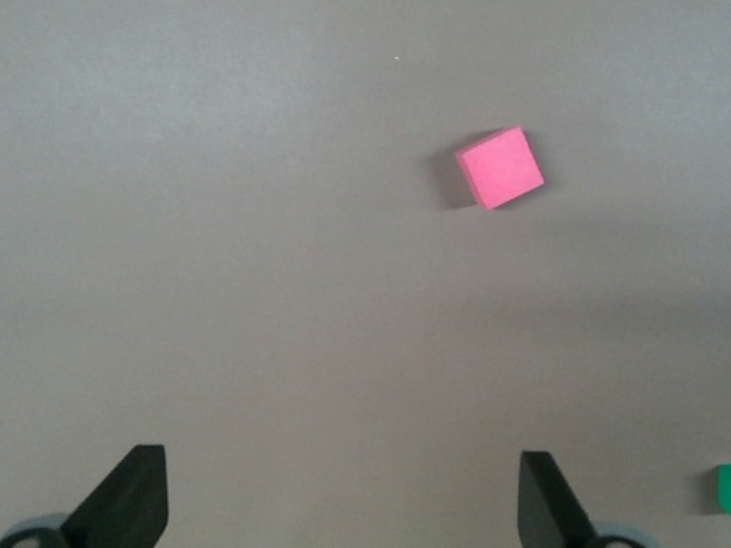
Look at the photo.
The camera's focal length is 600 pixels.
what depth is the pink cube near <501, 167> at
Answer:
about 55.7cm
what depth is the surface at <638, 520> at
Answer:
about 69.0cm
what depth is the surface at <87, 293> at
Answer:
about 66.3cm
what depth is the surface at <318, 522> at
Answer:
about 70.9cm
what depth is the surface at <485, 462> at
Answer:
about 68.3cm
what depth is the surface at <3, 513> at
Answer:
about 72.6cm
If I'm looking through this camera, how far away is the surface at <140, 389>?
Answer:
about 68.4cm
Report the depth value at the surface at <166, 547>.
Answer:
about 72.6cm
